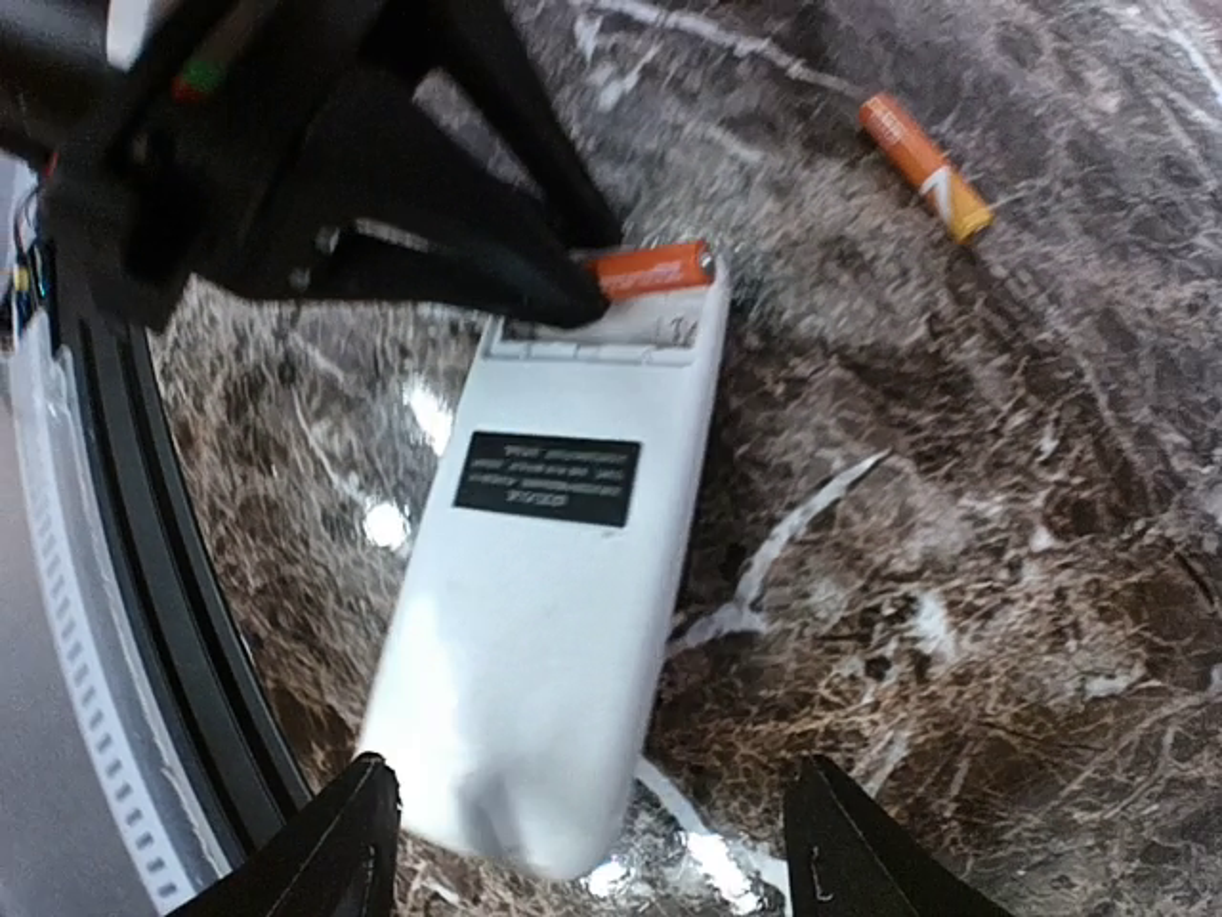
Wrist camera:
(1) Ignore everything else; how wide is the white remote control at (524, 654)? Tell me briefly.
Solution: Just about 0.052 m.
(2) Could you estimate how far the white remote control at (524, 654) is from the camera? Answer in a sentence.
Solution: I'd estimate 0.113 m.
